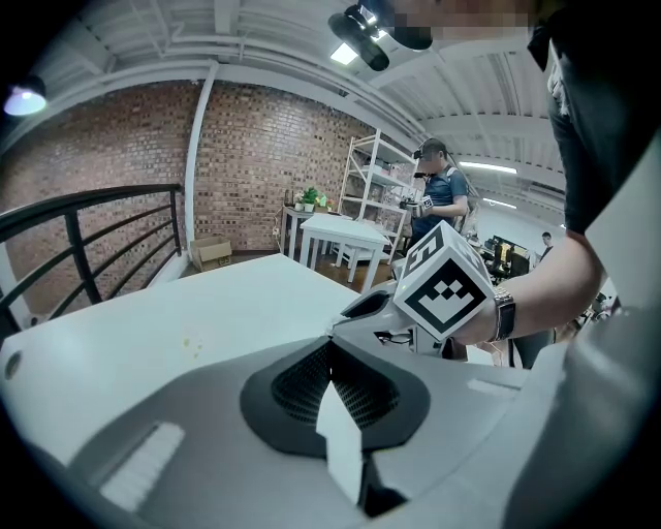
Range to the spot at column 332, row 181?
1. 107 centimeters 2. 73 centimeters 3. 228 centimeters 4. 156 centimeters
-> 3
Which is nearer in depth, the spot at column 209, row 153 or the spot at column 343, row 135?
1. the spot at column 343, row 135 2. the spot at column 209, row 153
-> 2
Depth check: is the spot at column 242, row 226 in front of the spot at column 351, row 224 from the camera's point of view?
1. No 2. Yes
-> 1
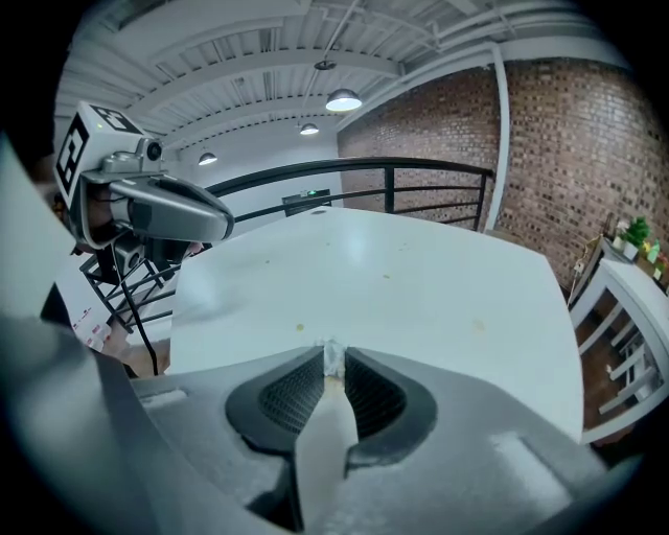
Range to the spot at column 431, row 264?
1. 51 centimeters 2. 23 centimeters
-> 2
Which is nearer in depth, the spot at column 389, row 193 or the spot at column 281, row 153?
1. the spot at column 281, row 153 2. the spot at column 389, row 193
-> 2
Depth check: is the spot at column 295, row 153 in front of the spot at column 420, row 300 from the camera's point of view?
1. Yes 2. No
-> 2
